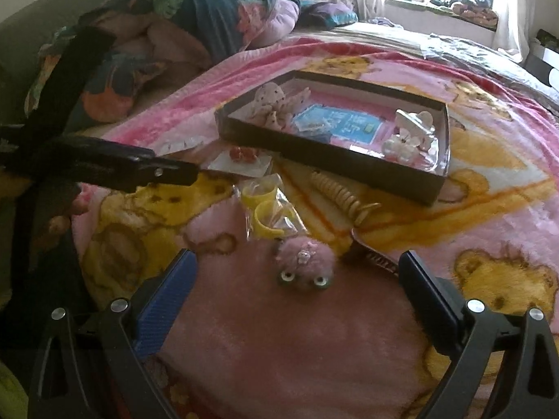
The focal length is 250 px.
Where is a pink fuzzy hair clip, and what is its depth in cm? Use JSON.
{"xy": [305, 262], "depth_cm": 16.4}
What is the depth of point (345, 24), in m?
1.323
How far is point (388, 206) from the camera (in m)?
0.240
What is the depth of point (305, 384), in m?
0.135
